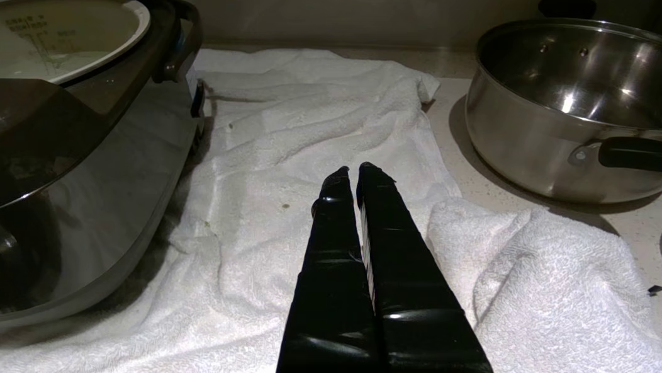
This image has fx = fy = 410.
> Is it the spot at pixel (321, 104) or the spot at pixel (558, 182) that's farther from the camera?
spot at pixel (321, 104)
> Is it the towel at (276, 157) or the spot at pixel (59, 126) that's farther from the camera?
towel at (276, 157)
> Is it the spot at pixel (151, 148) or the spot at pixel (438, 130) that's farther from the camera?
spot at pixel (438, 130)
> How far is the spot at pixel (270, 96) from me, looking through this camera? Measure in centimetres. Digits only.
56.9
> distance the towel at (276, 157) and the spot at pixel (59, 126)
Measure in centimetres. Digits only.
25.7
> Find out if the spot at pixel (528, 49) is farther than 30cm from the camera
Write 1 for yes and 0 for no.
1
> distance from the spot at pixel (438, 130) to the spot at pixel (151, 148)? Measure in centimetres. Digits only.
35.9
